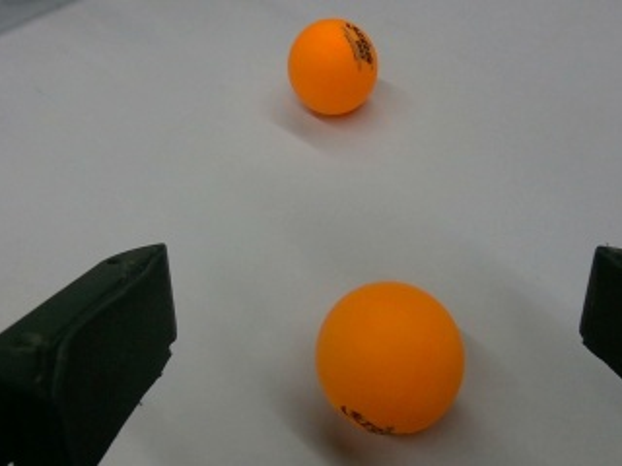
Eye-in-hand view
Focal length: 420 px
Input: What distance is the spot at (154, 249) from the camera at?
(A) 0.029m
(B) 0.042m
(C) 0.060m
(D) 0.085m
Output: D
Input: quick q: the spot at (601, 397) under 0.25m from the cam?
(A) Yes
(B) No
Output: A
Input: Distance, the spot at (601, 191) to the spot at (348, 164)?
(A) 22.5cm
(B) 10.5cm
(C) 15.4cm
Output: B
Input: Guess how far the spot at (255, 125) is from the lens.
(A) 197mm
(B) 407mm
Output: A
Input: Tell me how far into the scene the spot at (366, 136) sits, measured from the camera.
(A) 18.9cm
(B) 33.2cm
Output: A
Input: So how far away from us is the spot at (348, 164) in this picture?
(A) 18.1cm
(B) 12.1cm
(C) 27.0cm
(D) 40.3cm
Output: A
